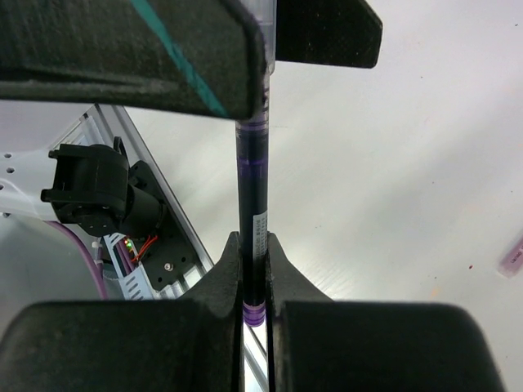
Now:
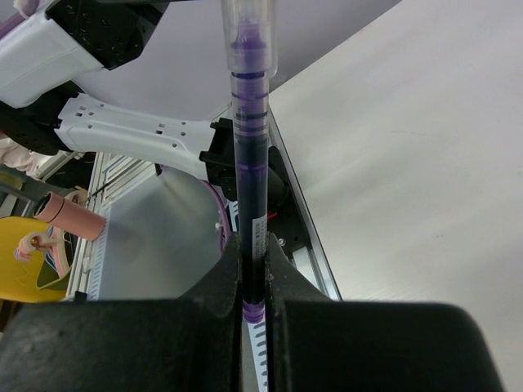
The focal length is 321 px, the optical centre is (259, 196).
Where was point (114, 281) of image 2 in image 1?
out of view
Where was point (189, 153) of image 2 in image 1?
[25, 195]
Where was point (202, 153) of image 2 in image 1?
[44, 192]
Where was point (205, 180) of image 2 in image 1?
[55, 220]
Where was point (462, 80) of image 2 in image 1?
[310, 69]
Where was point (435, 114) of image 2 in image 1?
[293, 105]
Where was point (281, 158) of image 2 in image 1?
[152, 172]
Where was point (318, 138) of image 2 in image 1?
[187, 144]
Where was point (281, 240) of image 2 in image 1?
[168, 265]
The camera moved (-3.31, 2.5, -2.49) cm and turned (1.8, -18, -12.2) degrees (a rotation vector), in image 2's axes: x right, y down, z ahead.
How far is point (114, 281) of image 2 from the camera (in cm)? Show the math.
In image 1: out of view, so can't triangulate
Depth by eye: about 63.1 cm
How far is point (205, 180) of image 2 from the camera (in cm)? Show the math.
In image 1: (55, 220)
Lens distortion: small
Without the rotation = (55, 220) rotated by (-1.8, 18, 12.2) degrees = (174, 198)
Parallax in x = 174 - 205 = -31 px
Pixels from centre = 174 - 259 = -85 px
Depth = (focal length * move right - pixels from centre * move ahead) / parallax = (321 * (-3.31) - (-85) * (-2.49)) / (-31) = (-1062.51 - 211.65) / (-31) = -1274.16 / (-31) = 41.1 cm
